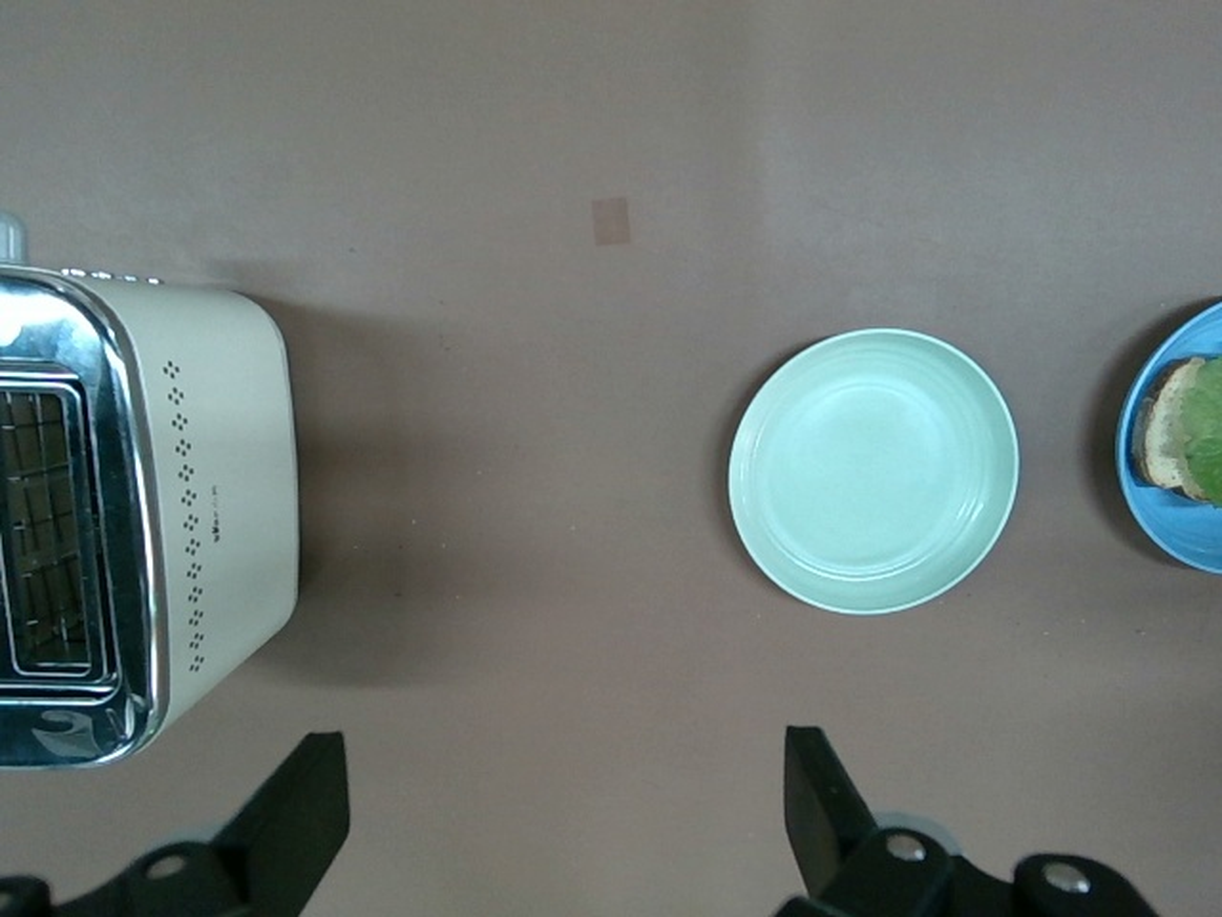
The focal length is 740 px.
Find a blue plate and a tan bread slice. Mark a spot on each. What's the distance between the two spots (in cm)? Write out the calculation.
Blue plate: at (875, 449), depth ≈ 51.6 cm
Tan bread slice: at (1159, 430), depth ≈ 50.2 cm
Offset in the image plane ≈ 19.2 cm
Depth offset = 51.6 - 50.2 = 1.4 cm
Straight-line distance = √(offset in the image plane² + depth offset²) = √(19.2² + 1.4²) = 19.3 cm
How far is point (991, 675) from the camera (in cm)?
55.3
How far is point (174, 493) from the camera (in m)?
0.37
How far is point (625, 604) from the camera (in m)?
0.54
